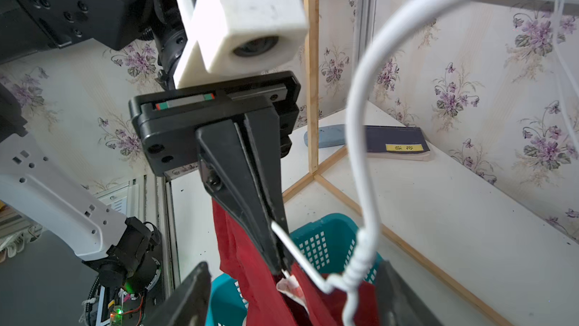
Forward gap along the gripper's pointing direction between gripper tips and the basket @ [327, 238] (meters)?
about 0.249 m
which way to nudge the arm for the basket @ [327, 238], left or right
right
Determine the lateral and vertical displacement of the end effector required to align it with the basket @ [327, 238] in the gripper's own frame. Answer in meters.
right 0.064 m; down 0.256 m
